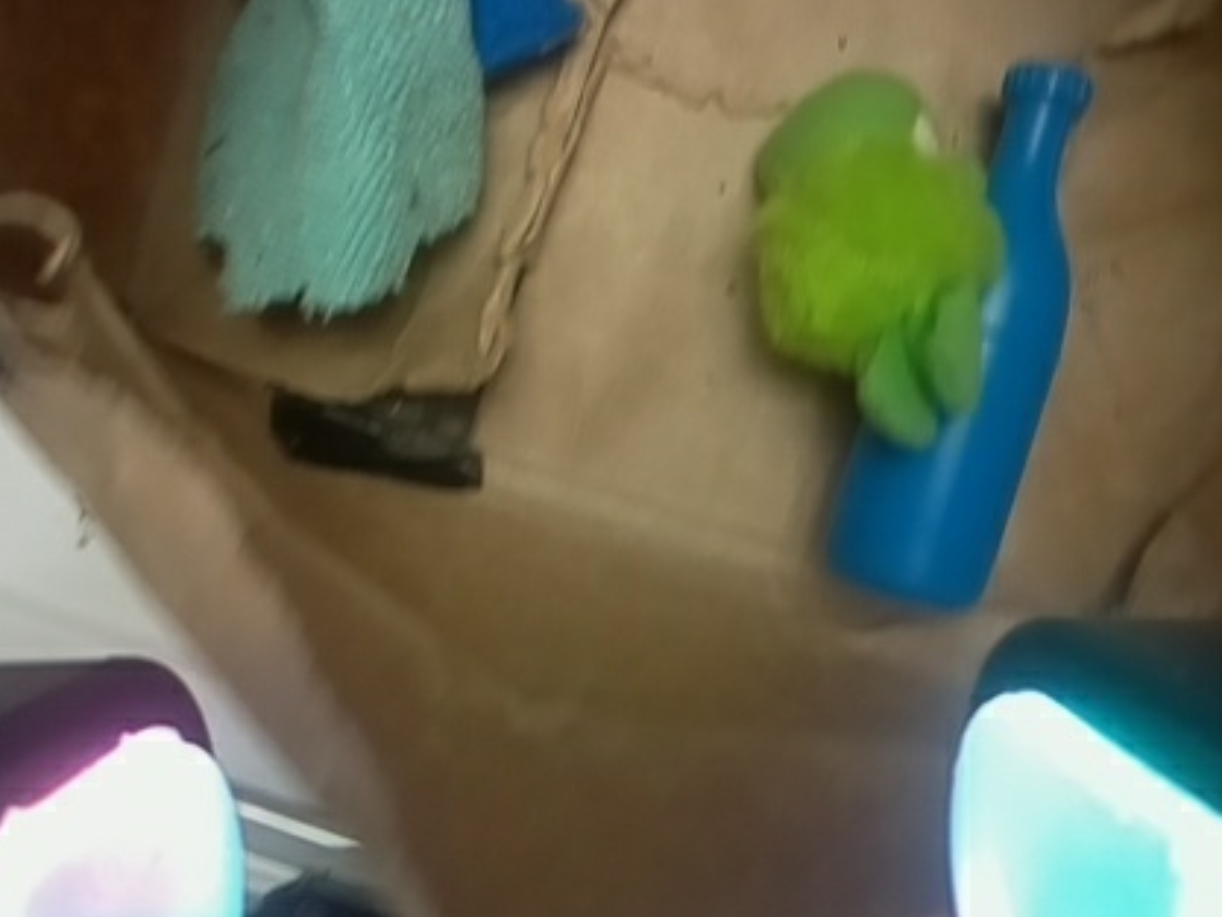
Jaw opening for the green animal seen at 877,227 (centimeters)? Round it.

4 cm

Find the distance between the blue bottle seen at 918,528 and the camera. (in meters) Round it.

0.18 m

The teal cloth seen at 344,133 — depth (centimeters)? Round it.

17 cm

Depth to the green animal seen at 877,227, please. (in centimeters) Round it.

17 cm

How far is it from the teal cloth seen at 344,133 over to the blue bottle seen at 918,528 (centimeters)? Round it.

13 cm

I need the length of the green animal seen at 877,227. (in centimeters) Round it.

7 cm

